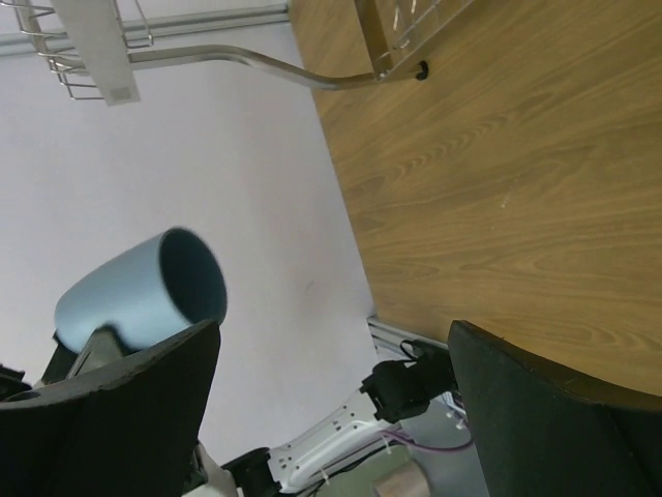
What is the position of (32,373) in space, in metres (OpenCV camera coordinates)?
(-0.547, 0.220, 0.722)

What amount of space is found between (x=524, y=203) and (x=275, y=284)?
572 mm

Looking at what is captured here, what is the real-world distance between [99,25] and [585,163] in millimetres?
392

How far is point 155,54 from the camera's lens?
39.3cm

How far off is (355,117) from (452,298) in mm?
359

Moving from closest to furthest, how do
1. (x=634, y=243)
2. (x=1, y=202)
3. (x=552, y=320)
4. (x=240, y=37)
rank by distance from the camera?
(x=634, y=243) < (x=552, y=320) < (x=1, y=202) < (x=240, y=37)

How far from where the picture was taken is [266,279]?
0.877 metres

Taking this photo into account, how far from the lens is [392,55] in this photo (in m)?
0.545

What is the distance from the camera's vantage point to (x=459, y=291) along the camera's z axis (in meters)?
0.600

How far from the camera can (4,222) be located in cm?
71.0

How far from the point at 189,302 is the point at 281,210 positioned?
57.5cm

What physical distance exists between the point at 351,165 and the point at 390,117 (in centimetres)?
19.3

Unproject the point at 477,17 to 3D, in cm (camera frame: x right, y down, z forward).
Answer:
(14.8, -24.4, 41.8)

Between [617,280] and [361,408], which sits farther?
[361,408]

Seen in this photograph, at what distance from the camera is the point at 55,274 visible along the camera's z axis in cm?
73.5

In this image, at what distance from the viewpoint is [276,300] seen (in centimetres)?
88.5

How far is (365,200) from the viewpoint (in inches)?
31.26

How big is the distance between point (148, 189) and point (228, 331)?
0.328 m

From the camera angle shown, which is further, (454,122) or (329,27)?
(329,27)

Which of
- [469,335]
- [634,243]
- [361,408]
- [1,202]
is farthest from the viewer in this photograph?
[1,202]

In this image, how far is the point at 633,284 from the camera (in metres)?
0.355

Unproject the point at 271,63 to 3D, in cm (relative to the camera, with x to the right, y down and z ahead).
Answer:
(-7.1, -20.7, 44.4)

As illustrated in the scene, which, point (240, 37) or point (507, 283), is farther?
point (240, 37)
